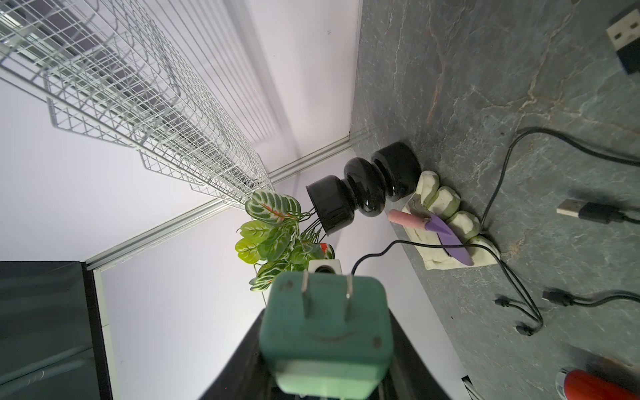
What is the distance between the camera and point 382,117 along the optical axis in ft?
1.381

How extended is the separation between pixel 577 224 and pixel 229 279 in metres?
0.782

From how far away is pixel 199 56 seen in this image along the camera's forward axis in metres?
0.353

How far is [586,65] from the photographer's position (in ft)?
0.431

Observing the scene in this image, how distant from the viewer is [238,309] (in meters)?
0.704

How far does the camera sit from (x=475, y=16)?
18.2 centimetres

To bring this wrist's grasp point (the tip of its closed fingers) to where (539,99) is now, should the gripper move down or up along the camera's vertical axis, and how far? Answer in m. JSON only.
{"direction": "up", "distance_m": 0.115}

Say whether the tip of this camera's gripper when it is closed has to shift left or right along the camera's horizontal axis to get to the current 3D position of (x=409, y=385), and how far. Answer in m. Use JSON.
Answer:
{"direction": "right", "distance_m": 0.022}

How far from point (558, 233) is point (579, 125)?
91mm

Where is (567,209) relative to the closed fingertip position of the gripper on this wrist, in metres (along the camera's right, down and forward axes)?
(0.176, -0.041, 0.066)

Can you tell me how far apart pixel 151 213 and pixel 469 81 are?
0.811 m

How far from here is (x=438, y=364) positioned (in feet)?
2.010

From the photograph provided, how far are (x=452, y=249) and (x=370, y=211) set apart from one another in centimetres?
13.2

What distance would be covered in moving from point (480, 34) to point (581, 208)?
0.143 meters

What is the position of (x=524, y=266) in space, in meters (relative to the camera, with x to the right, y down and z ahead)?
(0.217, 0.072, 0.239)

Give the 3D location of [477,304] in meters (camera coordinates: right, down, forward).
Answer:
(0.256, 0.168, 0.368)

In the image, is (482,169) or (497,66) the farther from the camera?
(482,169)

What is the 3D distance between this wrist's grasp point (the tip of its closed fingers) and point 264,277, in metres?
0.235

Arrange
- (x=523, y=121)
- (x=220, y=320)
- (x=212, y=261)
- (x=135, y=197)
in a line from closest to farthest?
(x=523, y=121) → (x=135, y=197) → (x=220, y=320) → (x=212, y=261)

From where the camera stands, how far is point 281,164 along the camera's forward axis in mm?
749

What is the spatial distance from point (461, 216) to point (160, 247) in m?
0.901

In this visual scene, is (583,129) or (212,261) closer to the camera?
(583,129)

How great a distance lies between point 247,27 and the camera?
34.3cm

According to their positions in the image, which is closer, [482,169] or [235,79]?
[482,169]

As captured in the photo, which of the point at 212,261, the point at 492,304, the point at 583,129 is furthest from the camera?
the point at 212,261

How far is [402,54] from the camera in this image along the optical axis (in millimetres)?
291

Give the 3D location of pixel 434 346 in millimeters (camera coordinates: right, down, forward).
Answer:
(311, 392, 620)
